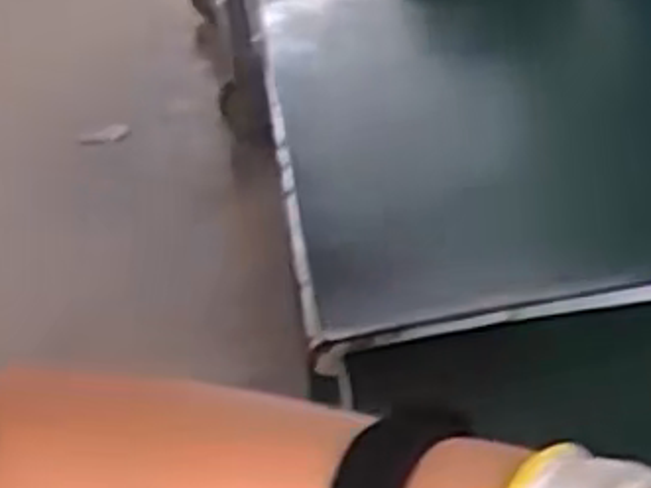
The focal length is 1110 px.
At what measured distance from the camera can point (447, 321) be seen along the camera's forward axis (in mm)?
552

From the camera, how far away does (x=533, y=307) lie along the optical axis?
55.3 centimetres

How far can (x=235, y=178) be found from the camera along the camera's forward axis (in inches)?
83.67

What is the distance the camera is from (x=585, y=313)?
55.5cm

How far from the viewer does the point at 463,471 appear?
283mm

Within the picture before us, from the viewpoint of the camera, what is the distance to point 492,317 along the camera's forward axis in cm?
55.3

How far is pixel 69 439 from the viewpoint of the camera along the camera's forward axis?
1.071 ft

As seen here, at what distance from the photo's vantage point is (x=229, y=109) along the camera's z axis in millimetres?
2077
